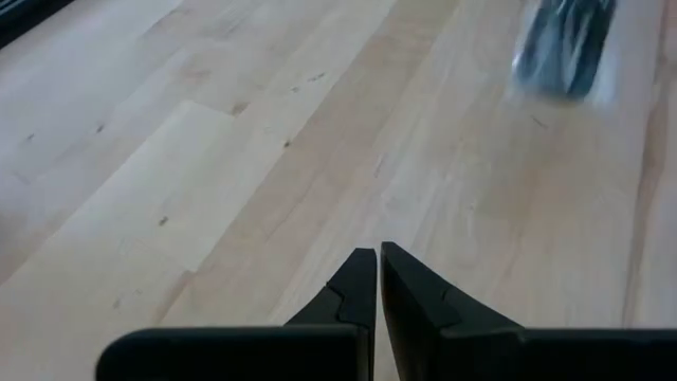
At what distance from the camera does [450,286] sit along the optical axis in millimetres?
75

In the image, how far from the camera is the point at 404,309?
0.076 metres

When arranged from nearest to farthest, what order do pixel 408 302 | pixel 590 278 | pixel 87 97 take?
1. pixel 408 302
2. pixel 590 278
3. pixel 87 97

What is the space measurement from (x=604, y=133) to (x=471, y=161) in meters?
0.081

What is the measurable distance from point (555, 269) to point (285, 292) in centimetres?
13.1

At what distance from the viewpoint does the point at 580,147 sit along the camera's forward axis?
0.195 metres

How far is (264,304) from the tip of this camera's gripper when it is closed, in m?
0.082

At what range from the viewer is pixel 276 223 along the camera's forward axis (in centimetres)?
18.9

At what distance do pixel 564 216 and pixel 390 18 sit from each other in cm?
19.7

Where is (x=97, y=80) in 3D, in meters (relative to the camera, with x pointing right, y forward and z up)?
(-0.193, 0.269, 0.090)

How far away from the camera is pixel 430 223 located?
0.591ft

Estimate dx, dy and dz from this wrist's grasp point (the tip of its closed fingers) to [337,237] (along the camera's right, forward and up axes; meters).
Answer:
(-0.012, 0.071, -0.004)

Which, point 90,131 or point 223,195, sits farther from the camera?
point 90,131

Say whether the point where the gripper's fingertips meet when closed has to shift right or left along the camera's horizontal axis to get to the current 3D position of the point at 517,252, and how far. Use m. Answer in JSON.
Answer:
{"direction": "right", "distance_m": 0.077}

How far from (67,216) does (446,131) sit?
0.235 m

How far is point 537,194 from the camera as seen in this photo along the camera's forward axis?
0.183m

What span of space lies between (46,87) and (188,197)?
7.19 inches

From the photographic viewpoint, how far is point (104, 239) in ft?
0.634

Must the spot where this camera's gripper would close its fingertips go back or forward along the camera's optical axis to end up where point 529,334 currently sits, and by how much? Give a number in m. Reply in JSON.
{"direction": "back", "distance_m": 0.074}

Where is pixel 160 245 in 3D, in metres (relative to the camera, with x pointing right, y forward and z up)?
(-0.100, 0.188, -0.028)

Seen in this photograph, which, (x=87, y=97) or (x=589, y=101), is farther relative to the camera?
(x=87, y=97)

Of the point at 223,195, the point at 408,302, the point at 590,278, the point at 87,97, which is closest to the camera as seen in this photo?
the point at 408,302

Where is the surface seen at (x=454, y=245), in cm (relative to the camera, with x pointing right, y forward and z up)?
(5.7, 17.3, -2.6)

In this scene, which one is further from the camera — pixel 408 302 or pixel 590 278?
pixel 590 278

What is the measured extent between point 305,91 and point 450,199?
4.91 inches

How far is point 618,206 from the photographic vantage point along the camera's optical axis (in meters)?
0.175

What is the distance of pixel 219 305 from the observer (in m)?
0.168
